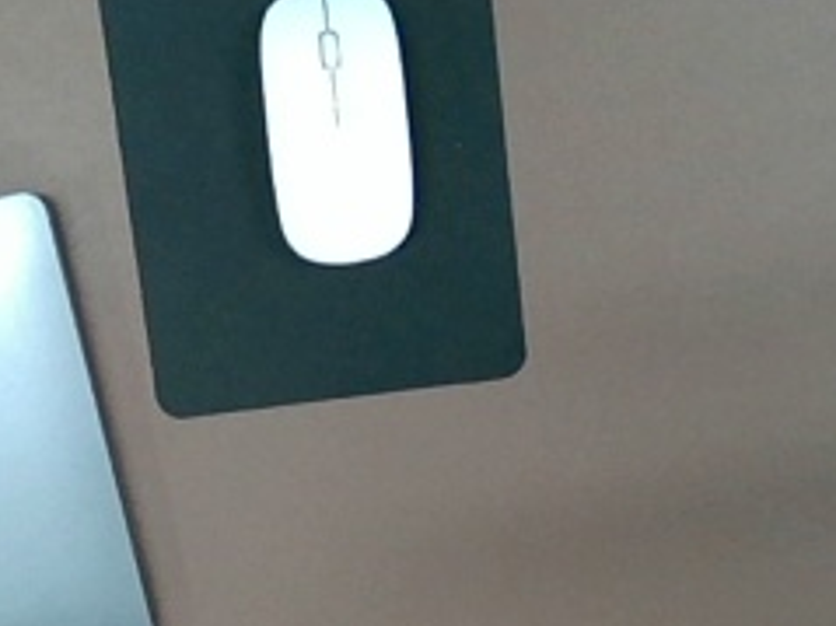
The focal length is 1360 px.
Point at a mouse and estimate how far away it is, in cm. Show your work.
Position in the image: (337, 113)
Endpoints: (266, 130), (409, 116)
Size in pixels = √((409 − 266)² + (130 − 116)²) = 144 px
Physical size ≈ 6.0 cm
Depth = focal length × physical size / size in pixels = 1360 × 6.0 / 144 = 56.7 cm
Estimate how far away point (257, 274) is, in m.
0.594
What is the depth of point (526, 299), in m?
0.596
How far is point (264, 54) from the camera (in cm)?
55.6
